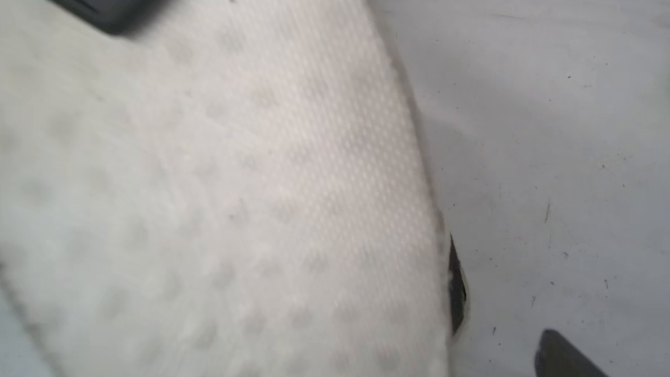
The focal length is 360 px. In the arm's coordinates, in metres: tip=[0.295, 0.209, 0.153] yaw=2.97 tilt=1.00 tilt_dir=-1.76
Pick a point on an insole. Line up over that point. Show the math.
Insole: pixel (199, 163)
Going straight down, the gripper lands at: (358, 366)
Gap right in the image ≈ -0.029 m
Gap up in the image ≈ 0.022 m
Image right, in the arm's axes = (cos(yaw), sin(yaw)) = (cos(2.97), sin(2.97)) = (-0.985, 0.171)
Image up, in the arm's axes = (-sin(yaw), cos(yaw)) = (-0.171, -0.985)
Move = gap right × image right + gap up × image up = -0.029 × (-0.985, 0.171) + 0.022 × (-0.171, -0.985) = (0.025, -0.027) m
Goal = tip + move = (0.295, 0.209) + (0.025, -0.027) = (0.320, 0.182) m
Distance to move = √(0.025² + (-0.027)²) = 0.037 m
Lined up to begin with (within 0.02 m)? 0.037 ≥ 0.02, so no
